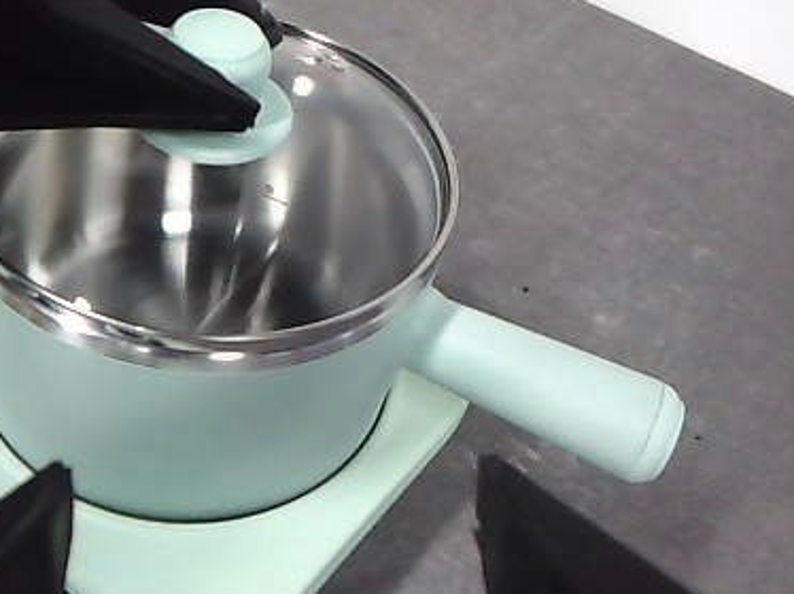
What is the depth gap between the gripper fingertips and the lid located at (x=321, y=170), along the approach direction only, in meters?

0.209 metres.

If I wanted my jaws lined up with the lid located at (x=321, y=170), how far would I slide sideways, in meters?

Right 0.016 metres.

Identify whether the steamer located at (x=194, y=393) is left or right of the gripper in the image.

Left.

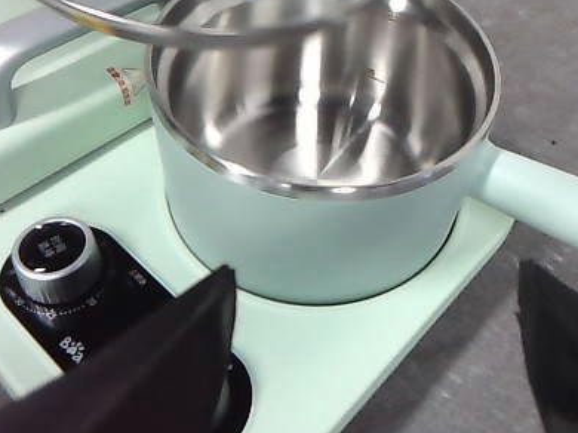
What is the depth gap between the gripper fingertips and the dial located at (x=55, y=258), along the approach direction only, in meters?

0.141 metres.

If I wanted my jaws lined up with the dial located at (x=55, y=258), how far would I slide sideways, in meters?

Left 0.136 metres.

